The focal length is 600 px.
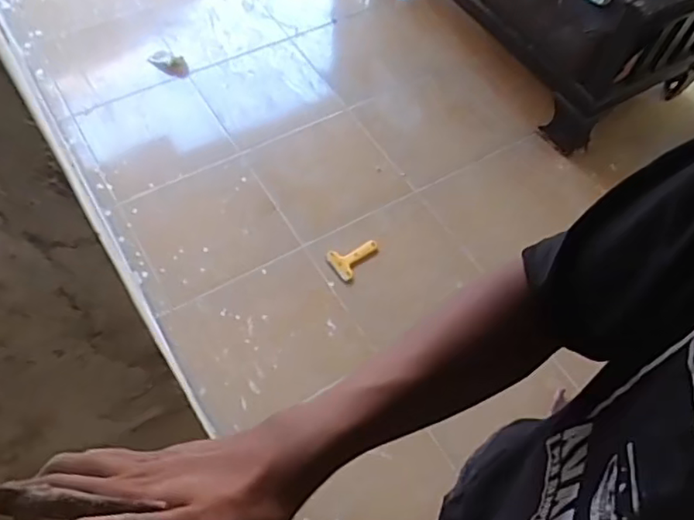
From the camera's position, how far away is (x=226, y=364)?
1471 mm

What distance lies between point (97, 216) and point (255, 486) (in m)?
1.456

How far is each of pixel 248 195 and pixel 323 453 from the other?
4.796ft

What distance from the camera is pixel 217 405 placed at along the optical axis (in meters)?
1.424

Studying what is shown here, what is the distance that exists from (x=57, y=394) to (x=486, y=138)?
5.135 ft

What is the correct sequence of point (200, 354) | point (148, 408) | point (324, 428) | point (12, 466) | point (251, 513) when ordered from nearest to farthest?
point (251, 513), point (324, 428), point (12, 466), point (148, 408), point (200, 354)

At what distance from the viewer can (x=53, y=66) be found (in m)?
1.846

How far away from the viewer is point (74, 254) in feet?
1.524

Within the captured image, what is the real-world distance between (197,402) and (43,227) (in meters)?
1.056

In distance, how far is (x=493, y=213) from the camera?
1.819m

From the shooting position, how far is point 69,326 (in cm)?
53.1

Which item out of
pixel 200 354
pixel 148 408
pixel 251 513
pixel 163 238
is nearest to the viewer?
pixel 251 513

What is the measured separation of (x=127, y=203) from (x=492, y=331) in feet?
4.857

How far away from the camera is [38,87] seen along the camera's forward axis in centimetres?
183.4

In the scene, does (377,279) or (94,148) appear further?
(94,148)

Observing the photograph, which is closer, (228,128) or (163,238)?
(163,238)

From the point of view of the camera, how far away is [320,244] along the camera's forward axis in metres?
1.653

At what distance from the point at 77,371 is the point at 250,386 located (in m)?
0.871

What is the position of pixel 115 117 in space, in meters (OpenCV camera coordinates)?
(-0.697, -0.430, 1.820)

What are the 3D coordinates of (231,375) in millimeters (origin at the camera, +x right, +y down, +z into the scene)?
(-277, 279, 1455)

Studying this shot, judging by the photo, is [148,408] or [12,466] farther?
[148,408]

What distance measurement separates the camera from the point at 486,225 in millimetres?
1783

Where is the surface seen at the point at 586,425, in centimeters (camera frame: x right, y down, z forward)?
(15.7, 10.8, 39.4)
